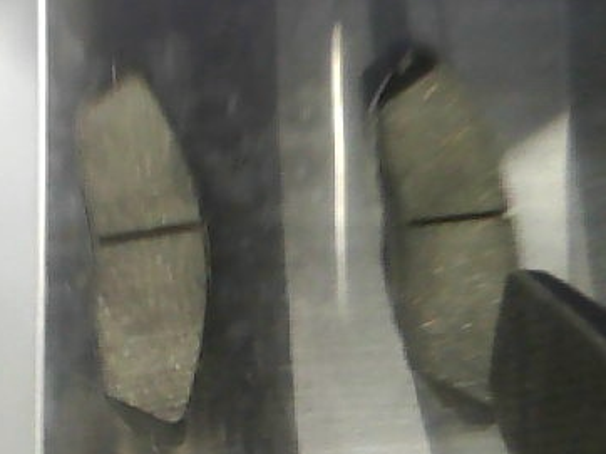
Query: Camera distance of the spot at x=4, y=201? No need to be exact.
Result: roughly 99 cm
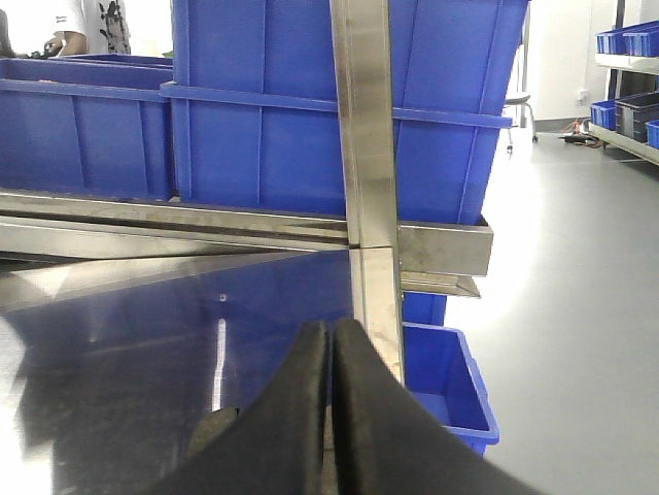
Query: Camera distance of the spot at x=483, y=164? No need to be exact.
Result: roughly 73 cm
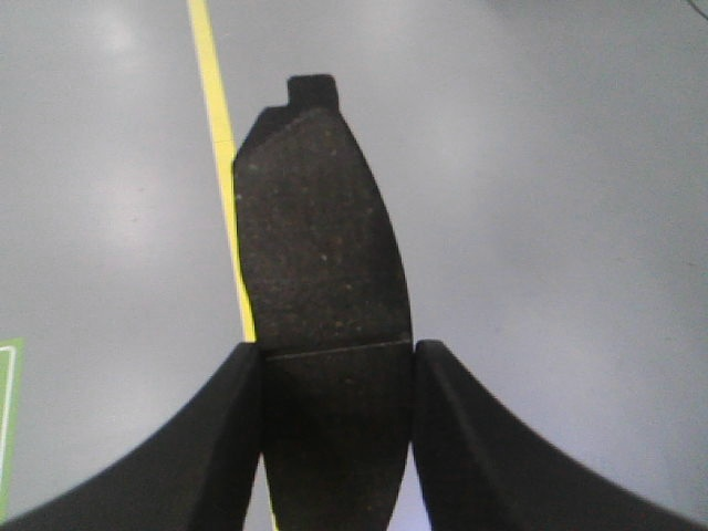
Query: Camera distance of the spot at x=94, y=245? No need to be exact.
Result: roughly 118 cm
